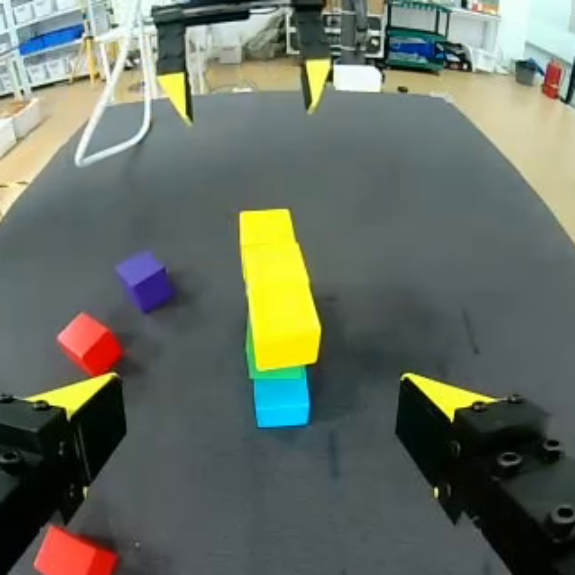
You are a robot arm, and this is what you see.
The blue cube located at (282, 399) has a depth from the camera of 20.1 centimeters.
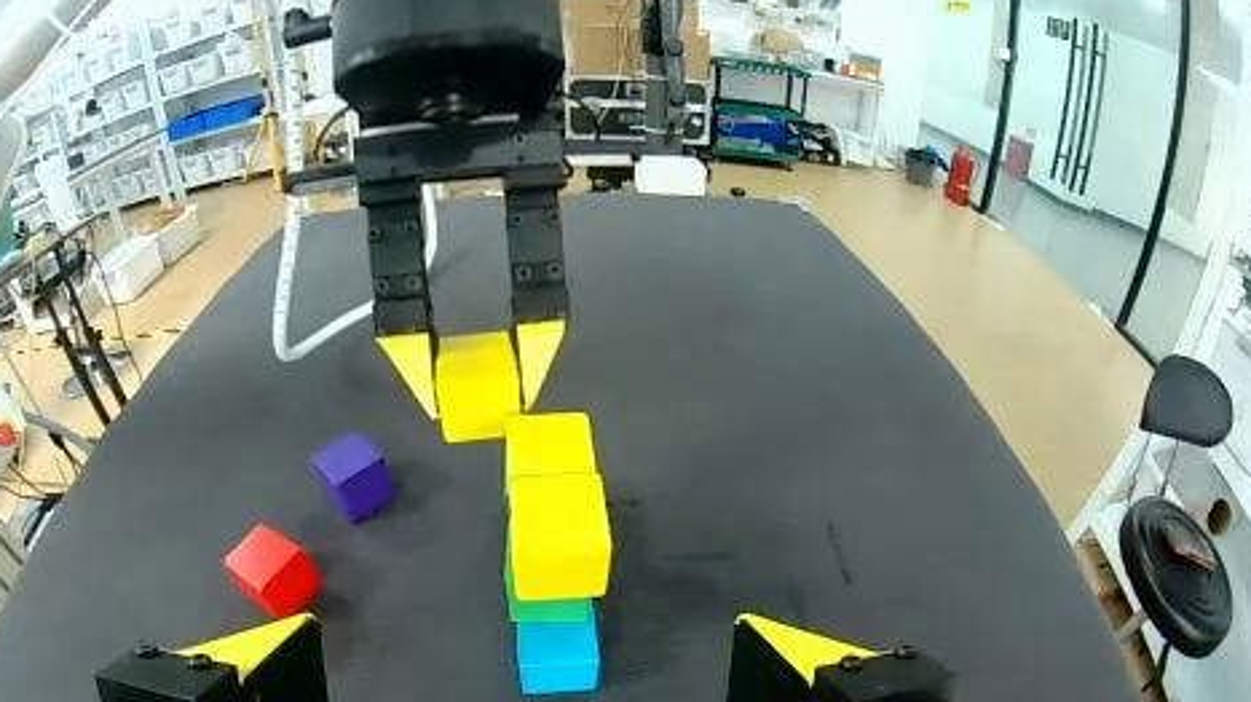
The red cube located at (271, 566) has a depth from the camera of 22.9 centimeters.
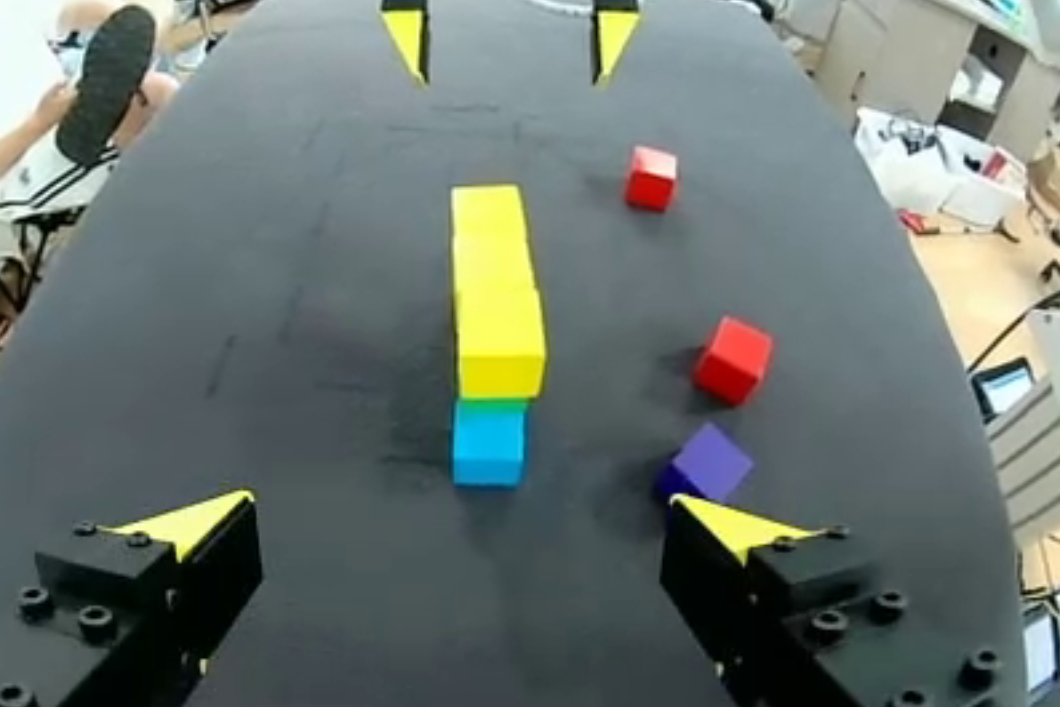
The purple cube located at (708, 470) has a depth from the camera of 22.5 centimeters.
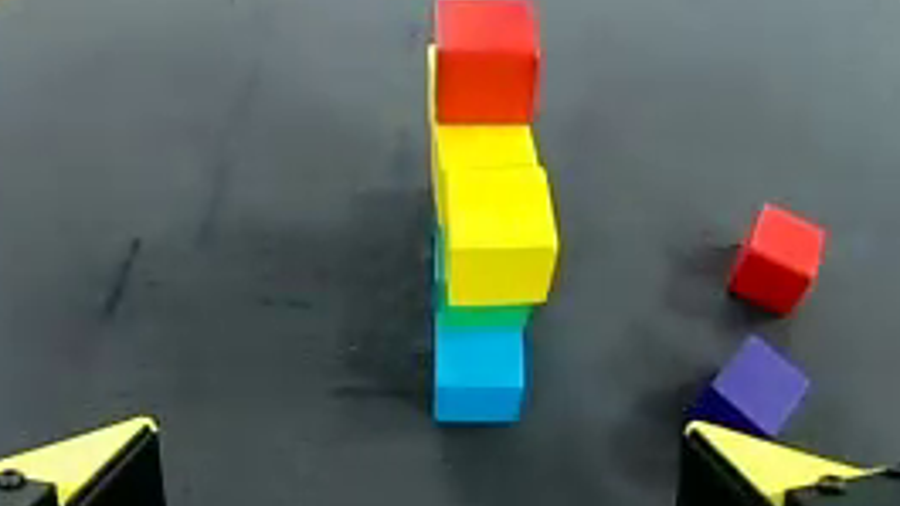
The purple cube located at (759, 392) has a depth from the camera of 22.4 centimeters.
